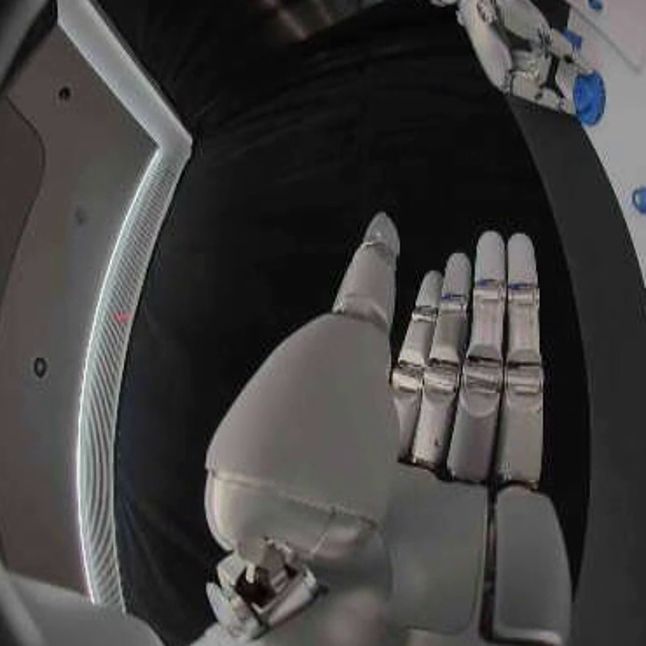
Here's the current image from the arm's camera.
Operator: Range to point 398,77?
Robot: 92.2 centimetres.
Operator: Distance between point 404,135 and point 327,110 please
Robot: 45.8 centimetres.
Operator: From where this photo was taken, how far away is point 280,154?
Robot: 104.2 centimetres.
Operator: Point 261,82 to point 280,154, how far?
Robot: 65.5 centimetres.
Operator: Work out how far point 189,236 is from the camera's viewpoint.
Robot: 113.3 centimetres.
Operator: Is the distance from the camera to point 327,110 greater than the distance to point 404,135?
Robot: Yes.
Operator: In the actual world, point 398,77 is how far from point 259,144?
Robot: 78.3 centimetres.
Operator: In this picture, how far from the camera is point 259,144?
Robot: 114.8 centimetres.
